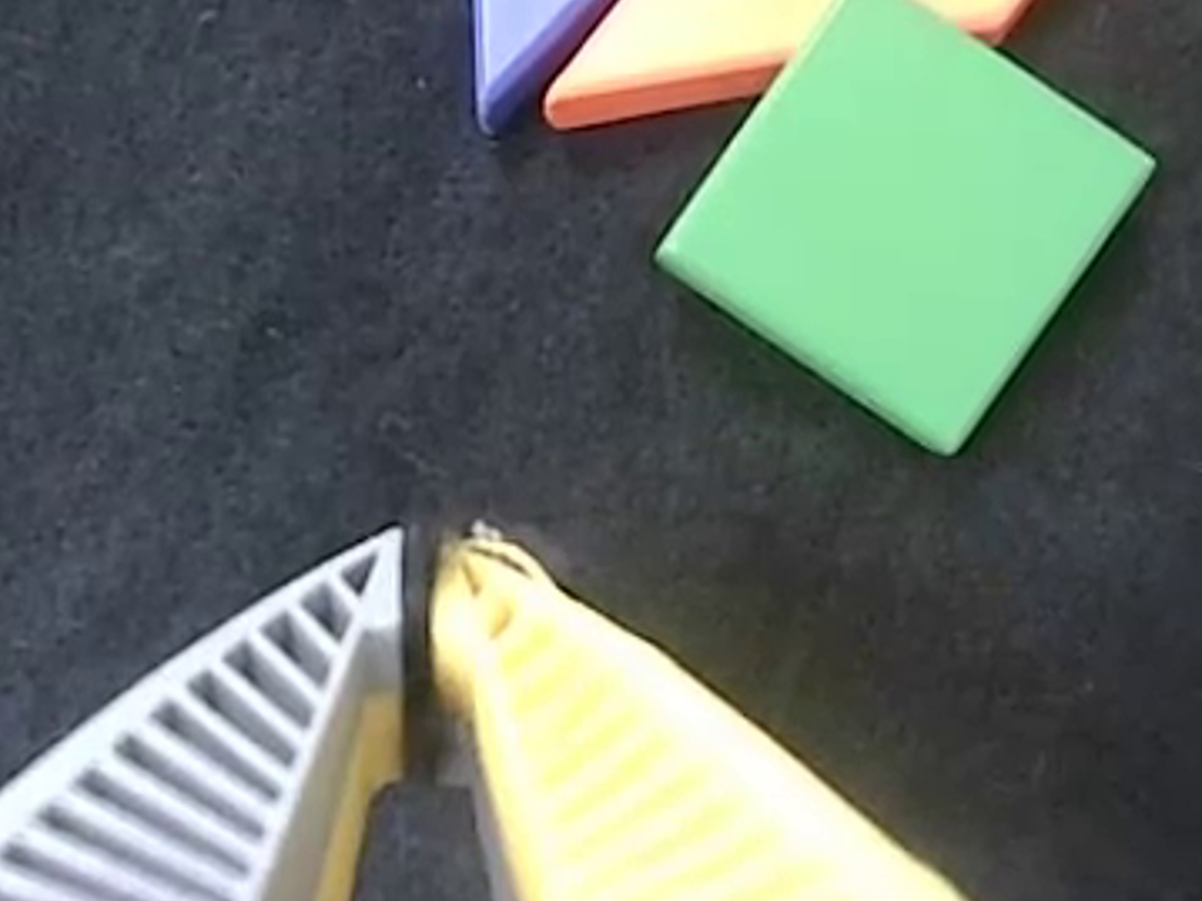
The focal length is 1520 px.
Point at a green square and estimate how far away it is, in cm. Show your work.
Location: (912, 199)
Endpoints: (803, 360), (1006, 60)
Apparent size = √((1006 - 803)² + (360 - 60)²) = 362 px
Actual size ≈ 3.5 cm
Depth = focal length × actual size / apparent size = 1520 × 3.5 / 362 = 14.7 cm
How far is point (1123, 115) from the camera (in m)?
0.16
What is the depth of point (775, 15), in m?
0.16
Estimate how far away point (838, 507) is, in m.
0.15
